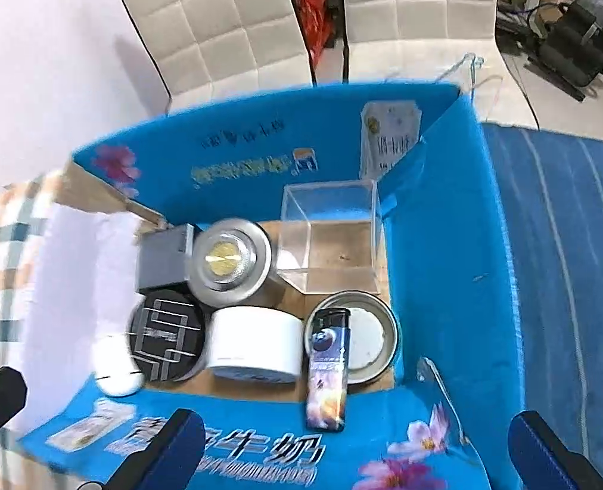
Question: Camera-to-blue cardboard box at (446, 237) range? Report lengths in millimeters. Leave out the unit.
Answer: 220

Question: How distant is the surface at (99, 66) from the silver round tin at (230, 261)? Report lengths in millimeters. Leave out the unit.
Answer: 985

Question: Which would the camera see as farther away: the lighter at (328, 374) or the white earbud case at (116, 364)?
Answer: white earbud case

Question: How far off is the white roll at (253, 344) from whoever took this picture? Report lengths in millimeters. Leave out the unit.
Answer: 232

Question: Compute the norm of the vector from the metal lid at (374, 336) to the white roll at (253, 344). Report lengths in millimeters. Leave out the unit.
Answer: 85

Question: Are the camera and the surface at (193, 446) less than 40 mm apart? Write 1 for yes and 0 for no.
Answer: 0

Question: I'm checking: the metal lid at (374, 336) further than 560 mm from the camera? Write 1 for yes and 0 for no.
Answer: 0

